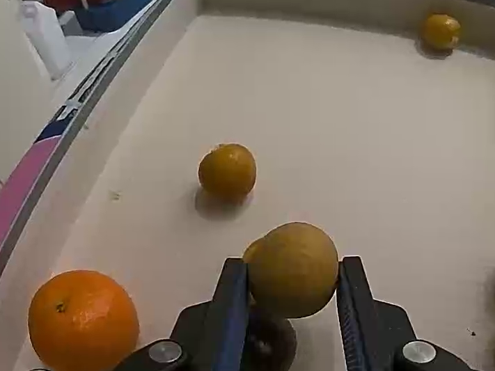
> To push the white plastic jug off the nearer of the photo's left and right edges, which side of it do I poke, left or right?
right
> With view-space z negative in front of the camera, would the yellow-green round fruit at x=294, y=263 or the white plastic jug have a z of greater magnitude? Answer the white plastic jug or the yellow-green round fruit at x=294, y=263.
the white plastic jug
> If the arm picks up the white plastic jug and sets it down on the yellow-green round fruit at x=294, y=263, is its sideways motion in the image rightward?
yes
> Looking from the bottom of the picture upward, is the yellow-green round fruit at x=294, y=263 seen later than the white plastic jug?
no
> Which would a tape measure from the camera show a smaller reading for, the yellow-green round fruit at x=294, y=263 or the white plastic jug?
the yellow-green round fruit
